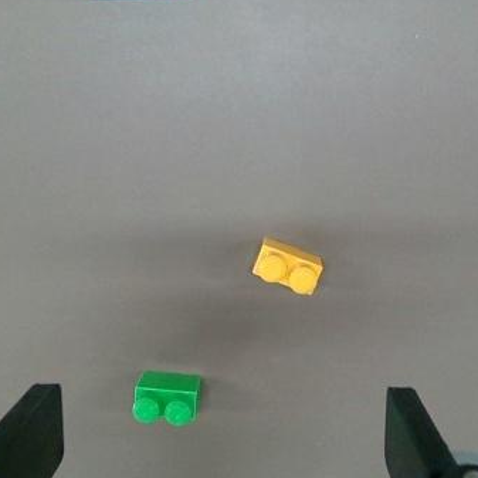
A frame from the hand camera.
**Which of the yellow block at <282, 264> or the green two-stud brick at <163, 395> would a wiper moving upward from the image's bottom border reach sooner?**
the green two-stud brick

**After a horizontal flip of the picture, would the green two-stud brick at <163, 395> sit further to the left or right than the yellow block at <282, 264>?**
right

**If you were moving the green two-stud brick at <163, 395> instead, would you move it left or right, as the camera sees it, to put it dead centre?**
right

